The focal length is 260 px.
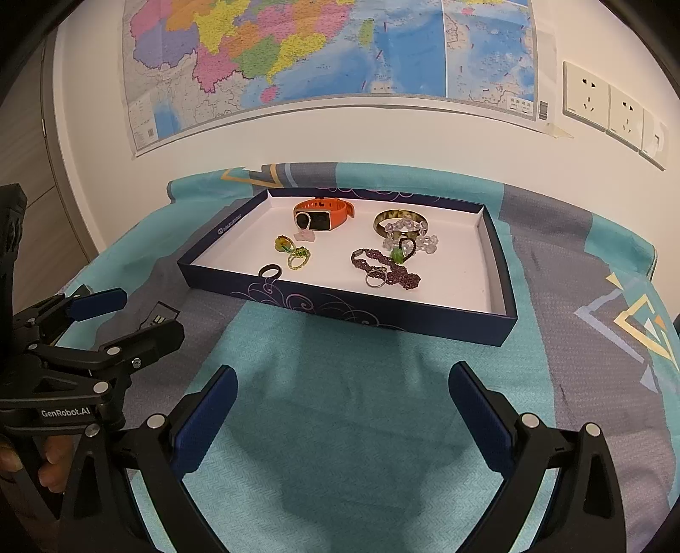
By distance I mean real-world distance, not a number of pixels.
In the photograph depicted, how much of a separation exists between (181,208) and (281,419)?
0.49 m

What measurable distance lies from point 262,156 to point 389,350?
0.41 meters

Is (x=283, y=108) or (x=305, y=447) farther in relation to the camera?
(x=283, y=108)

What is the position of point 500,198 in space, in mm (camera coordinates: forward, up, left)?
(304, 137, -225)

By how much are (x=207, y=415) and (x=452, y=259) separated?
0.791 feet

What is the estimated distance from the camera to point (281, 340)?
0.19m

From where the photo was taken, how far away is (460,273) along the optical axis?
0.738 feet

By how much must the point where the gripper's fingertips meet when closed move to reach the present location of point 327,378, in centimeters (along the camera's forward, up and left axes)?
(3.2, -1.8, 1.1)

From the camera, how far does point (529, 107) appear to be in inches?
8.52

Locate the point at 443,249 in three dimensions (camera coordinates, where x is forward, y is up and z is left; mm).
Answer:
(254, 47, -106)

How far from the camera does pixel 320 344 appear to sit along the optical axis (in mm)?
182

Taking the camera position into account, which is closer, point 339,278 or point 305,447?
point 305,447

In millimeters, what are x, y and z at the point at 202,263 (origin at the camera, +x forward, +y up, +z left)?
(250, 33, 150)

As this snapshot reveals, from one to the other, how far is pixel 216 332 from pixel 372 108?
1.152 feet

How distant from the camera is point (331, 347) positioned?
7.06 inches

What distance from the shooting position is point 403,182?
0.35 m

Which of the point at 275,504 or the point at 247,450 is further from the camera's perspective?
the point at 247,450

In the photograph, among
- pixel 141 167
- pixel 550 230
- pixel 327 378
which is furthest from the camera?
pixel 141 167

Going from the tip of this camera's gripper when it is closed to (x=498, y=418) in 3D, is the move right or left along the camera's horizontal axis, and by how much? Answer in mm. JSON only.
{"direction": "right", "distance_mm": 50}

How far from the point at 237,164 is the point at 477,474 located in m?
0.56

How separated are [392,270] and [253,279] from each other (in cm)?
12.1

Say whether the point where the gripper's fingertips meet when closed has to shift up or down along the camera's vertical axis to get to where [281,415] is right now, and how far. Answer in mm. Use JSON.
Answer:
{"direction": "down", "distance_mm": 37}

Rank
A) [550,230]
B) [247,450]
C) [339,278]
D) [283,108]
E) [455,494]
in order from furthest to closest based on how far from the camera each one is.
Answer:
[283,108], [550,230], [339,278], [247,450], [455,494]

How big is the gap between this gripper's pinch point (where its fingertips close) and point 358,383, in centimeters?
3.5

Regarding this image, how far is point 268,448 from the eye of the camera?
0.418 feet

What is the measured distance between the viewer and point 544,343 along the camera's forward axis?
0.517 ft

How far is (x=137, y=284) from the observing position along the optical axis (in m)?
0.25
